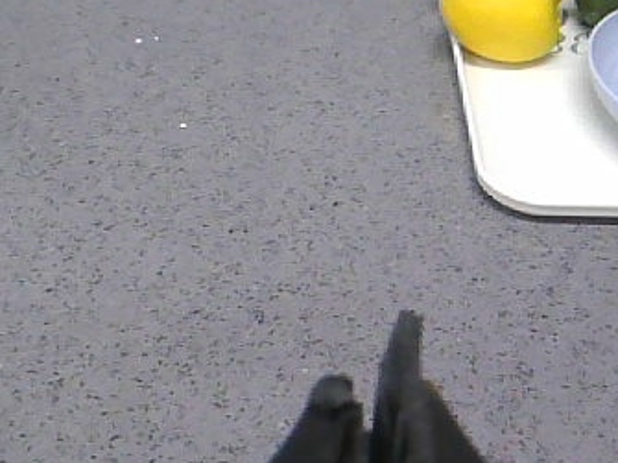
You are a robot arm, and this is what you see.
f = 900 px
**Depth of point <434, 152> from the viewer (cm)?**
51.1 centimeters

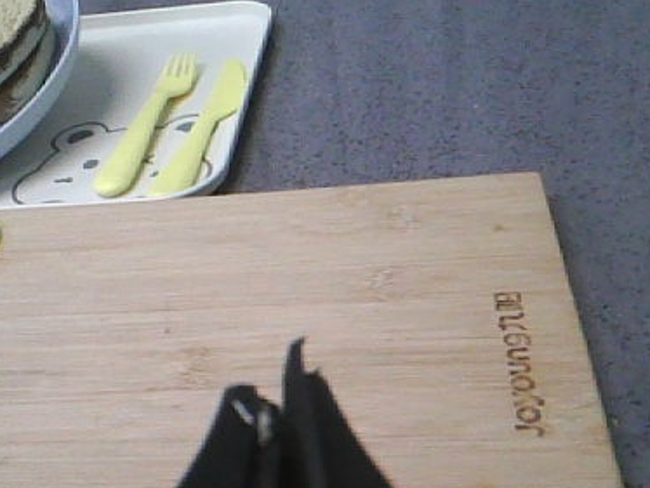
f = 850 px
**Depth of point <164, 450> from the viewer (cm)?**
29.6 centimeters

